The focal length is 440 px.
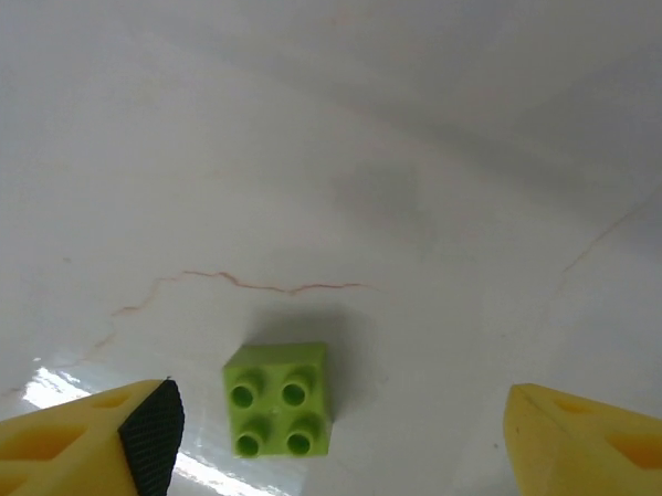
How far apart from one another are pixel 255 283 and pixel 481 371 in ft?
0.274

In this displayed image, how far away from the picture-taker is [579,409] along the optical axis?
0.077m

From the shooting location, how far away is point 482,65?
0.446 feet

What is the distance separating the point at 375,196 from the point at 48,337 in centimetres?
13.2

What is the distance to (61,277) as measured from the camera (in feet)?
0.520

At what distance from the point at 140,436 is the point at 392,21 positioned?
0.436 ft

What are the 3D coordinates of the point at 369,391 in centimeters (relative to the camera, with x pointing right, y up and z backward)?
(1.4, -5.1, -15.3)

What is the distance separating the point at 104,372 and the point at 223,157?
0.303 feet

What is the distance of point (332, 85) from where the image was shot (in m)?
0.141

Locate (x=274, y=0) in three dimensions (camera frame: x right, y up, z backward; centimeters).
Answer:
(-1.8, 8.0, -13.9)

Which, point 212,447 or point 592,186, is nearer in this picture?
point 592,186

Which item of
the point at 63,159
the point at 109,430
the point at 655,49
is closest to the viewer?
the point at 109,430

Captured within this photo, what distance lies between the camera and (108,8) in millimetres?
145

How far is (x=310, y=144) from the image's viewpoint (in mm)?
144

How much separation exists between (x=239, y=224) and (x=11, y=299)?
93 millimetres

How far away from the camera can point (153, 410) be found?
0.271 feet

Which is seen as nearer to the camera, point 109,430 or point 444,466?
point 109,430

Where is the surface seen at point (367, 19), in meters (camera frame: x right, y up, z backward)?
(0.012, 0.073, -0.137)

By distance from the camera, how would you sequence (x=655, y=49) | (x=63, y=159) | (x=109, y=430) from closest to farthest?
(x=109, y=430) < (x=655, y=49) < (x=63, y=159)

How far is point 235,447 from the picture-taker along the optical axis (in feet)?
0.443

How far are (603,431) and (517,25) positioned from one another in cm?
11.9

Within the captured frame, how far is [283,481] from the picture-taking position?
16.0cm
